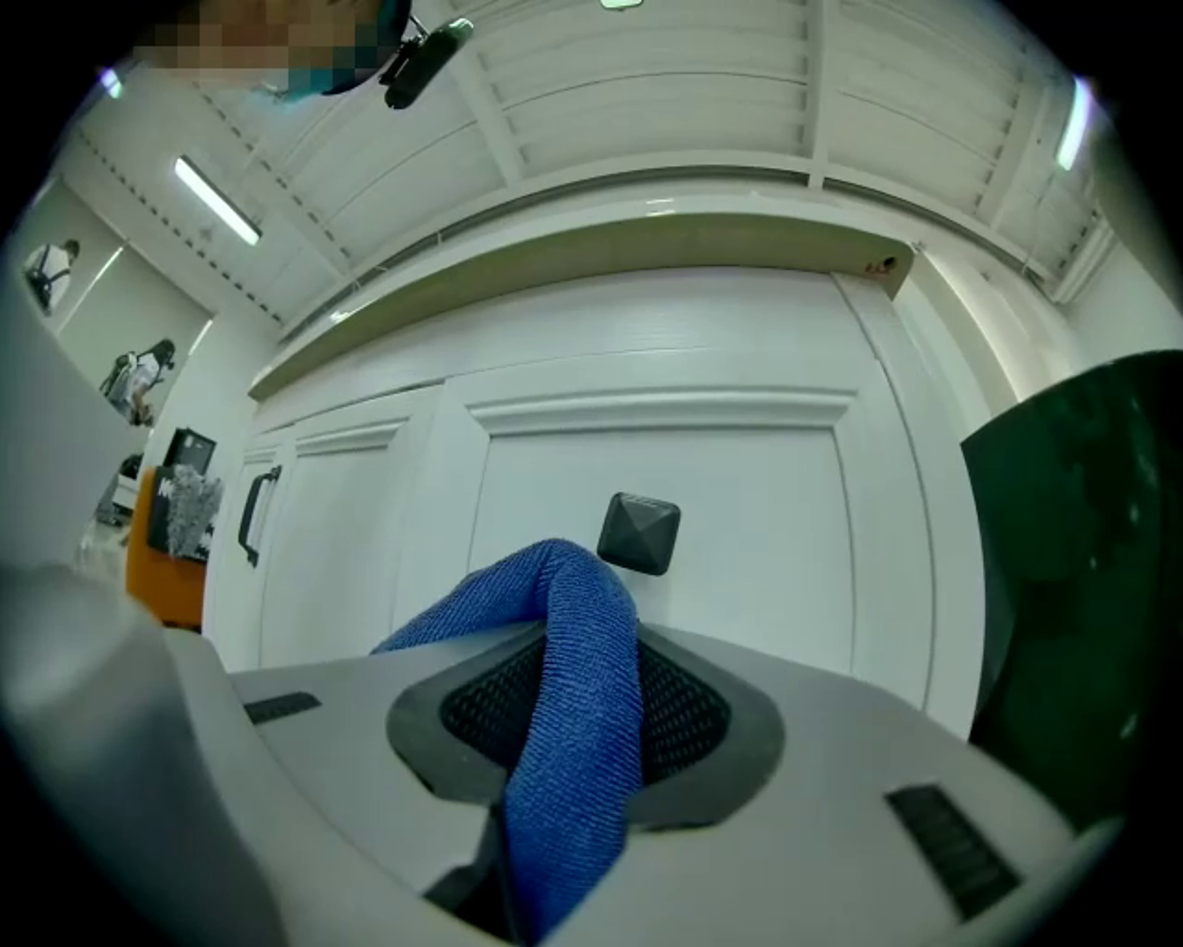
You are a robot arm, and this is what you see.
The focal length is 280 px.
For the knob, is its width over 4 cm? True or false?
false

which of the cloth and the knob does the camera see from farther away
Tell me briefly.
Farther: the knob

